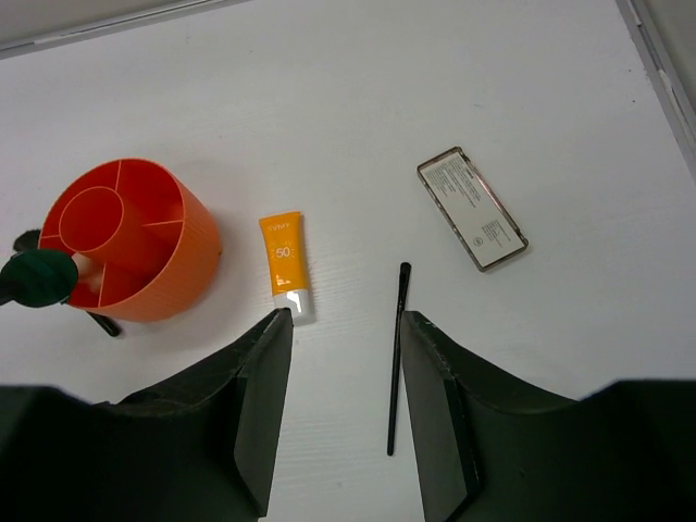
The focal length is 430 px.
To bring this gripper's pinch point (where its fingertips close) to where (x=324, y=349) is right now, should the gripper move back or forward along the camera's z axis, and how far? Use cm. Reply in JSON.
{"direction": "forward", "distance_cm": 26.2}

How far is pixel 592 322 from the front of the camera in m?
0.377

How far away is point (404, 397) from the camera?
384mm

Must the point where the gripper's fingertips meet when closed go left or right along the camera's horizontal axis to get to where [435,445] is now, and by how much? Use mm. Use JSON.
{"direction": "right", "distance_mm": 19}

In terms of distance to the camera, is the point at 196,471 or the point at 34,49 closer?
the point at 196,471

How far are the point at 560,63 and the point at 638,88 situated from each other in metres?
0.083

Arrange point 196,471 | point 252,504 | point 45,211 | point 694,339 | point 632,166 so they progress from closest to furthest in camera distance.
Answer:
1. point 196,471
2. point 252,504
3. point 694,339
4. point 632,166
5. point 45,211

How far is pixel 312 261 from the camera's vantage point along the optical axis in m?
0.442

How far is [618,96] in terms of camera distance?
0.443 meters

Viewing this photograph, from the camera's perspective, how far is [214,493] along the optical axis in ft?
0.235

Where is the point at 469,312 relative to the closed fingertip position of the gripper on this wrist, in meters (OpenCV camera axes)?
(0.116, 0.029, 0.250)

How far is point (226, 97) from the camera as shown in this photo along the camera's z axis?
1.749 ft

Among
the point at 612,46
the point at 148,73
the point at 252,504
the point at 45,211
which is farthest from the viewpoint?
the point at 148,73

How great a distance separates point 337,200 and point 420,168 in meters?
0.093

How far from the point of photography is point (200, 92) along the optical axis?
542 mm

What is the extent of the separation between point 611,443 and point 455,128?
18.38 inches

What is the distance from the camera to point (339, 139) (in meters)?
0.485

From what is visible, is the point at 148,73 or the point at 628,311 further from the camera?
the point at 148,73

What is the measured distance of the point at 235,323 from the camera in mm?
435

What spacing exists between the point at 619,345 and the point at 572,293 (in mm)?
57

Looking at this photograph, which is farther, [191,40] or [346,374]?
[191,40]

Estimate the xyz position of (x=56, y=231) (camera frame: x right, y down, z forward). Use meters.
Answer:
(-0.273, -0.027, 0.402)

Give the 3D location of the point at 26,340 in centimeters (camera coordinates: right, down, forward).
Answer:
(-35.2, 9.0, 46.9)

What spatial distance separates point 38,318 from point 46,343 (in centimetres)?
3.3

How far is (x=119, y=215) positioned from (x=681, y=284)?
51.5cm

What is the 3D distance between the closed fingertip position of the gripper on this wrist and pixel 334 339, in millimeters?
269

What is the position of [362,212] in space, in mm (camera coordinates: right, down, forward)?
(19, -49, 451)
